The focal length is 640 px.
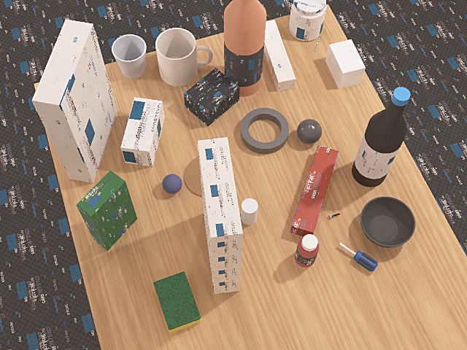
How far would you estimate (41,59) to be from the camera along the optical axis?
2689 mm

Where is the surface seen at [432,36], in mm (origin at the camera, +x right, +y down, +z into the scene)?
(864, -601, 2761)

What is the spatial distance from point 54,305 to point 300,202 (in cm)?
122.6

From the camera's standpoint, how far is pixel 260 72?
1.450 m

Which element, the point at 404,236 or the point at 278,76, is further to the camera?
the point at 278,76

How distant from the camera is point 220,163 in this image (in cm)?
106.3

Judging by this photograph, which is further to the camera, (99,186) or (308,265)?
(308,265)

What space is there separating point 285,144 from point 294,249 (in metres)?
0.250

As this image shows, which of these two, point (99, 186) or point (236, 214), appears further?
point (99, 186)

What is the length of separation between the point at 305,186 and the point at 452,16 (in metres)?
1.831

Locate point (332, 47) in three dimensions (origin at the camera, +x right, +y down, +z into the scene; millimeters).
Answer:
(231, -297, 1482)

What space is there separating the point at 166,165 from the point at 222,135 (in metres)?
0.145

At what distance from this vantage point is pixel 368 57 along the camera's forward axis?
270.5 centimetres

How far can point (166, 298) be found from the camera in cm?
123.8

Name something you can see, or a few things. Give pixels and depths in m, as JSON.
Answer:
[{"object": "bowl", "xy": [387, 222], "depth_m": 1.344}, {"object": "box", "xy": [143, 132], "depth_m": 1.365}]

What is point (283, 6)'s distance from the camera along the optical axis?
2.832 metres

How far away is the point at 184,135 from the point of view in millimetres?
1443

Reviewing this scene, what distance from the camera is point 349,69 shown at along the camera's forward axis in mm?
1454
